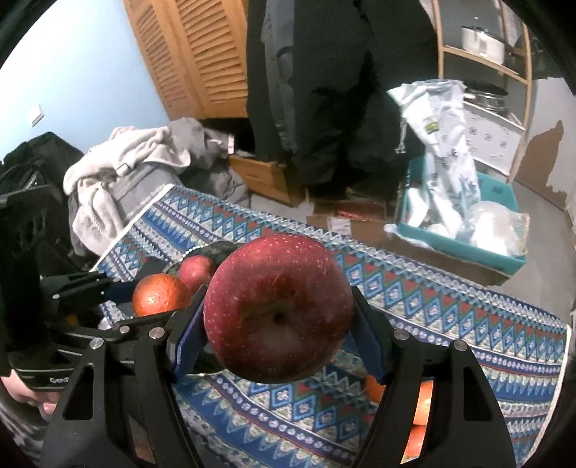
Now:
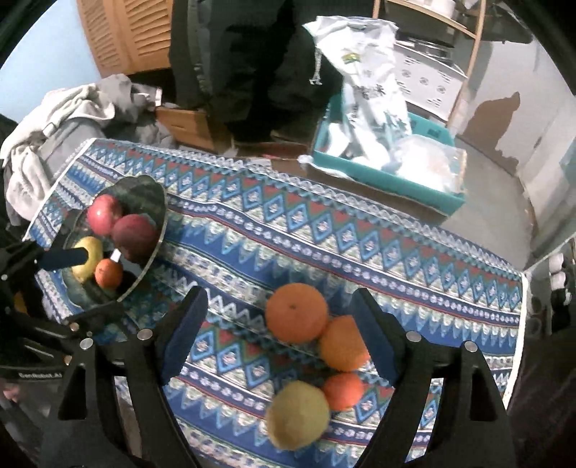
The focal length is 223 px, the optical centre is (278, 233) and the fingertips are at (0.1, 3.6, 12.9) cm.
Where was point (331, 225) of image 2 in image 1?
[420, 301]
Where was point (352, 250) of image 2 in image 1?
[436, 323]
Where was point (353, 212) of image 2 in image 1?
[439, 288]
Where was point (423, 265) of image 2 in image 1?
[490, 331]
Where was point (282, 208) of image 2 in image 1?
[381, 285]
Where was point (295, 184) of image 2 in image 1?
[391, 262]
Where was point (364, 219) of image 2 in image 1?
[448, 294]
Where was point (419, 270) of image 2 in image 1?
[486, 336]
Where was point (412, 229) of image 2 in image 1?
[484, 300]
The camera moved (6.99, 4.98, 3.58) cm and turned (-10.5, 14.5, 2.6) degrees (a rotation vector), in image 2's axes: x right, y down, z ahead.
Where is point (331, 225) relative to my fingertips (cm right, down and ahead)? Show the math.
In image 1: (420, 301)
Lens distortion: too large to triangulate
Depth ≈ 30.4 cm
Right of the camera = (x - centre x) × depth / focal length = (331 - 278) × 30.4 / 223 = 7.2 cm
Down from the camera = (y - centre y) × depth / focal length = (225 - 233) × 30.4 / 223 = -1.1 cm
From the fingertips = (right, down, depth) - fingertips = (7.2, -1.1, 30.4) - (0.1, 3.6, 12.9) = (7.1, -4.7, 17.5) cm
Between the fingers? no
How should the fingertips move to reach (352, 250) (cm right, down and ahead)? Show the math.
In image 1: (436, 323)
Lens distortion: too large to triangulate
Depth ≈ 29.2 cm
Right of the camera ≈ 10.2 cm
Down from the camera ≈ 2.4 cm
From the fingertips = (right, down, depth) - fingertips = (10.2, 2.4, 29.2) - (0.1, 3.6, 12.9) = (10.1, -1.2, 16.3) cm
Between the fingers? no
